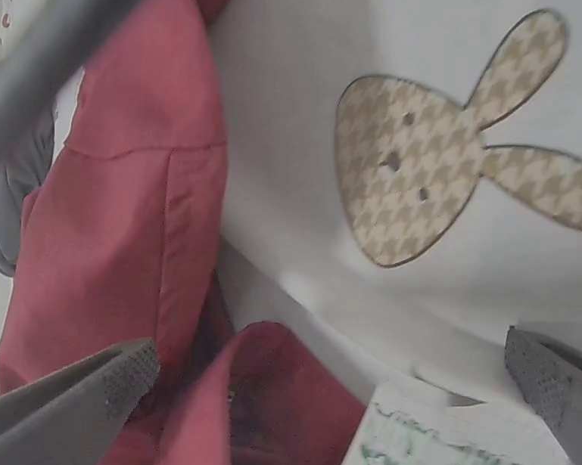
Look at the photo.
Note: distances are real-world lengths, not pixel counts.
What's the distance between the spot at <409, 265> and the spot at <359, 358>? Tell me briefly.
Answer: roughly 3.3cm
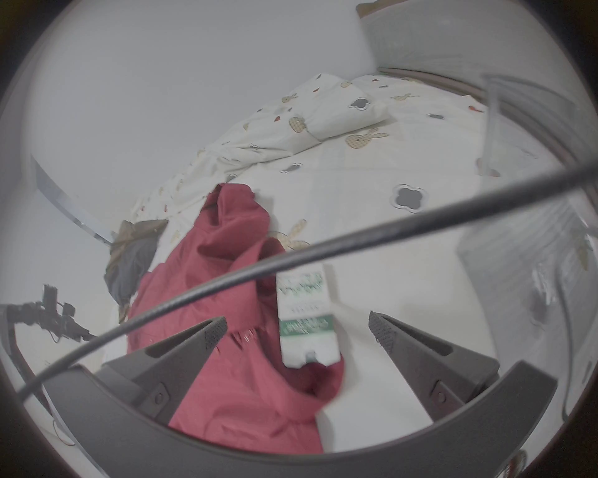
What's the distance between the spot at <439, 205> and the spot at <420, 129>? Tell me briefly.
Answer: roughly 19.9cm
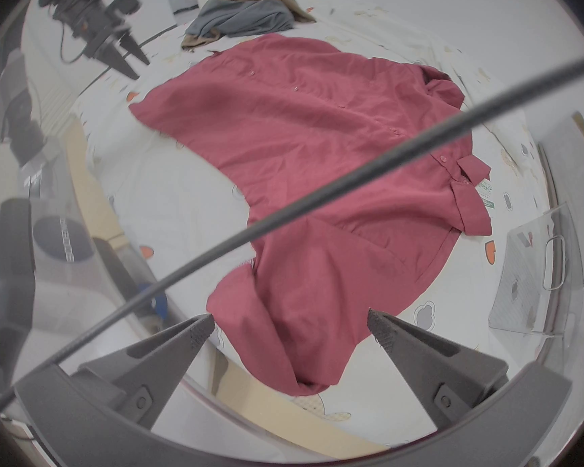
What's the distance between the spot at <364, 193> and the spot at <346, 283>? Tell me briefly.
Answer: roughly 10.3cm
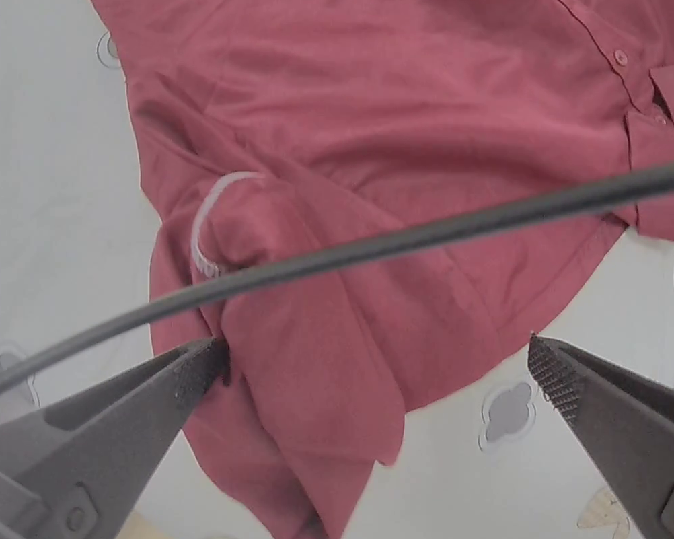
What's the distance between the spot at <416, 412> and the spot at <340, 132>? Tell me briefly.
Answer: roughly 13.4cm
